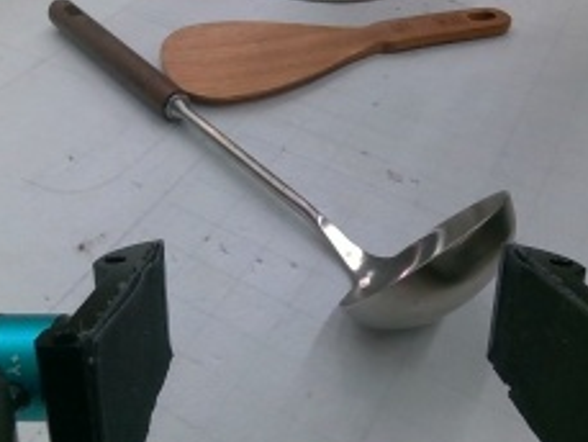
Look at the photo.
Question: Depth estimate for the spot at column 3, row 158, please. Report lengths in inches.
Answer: 10.5 inches

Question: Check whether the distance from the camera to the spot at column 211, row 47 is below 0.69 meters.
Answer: Yes

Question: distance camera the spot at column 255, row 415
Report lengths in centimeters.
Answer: 18.8 centimeters

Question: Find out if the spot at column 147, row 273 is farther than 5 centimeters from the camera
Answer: Yes

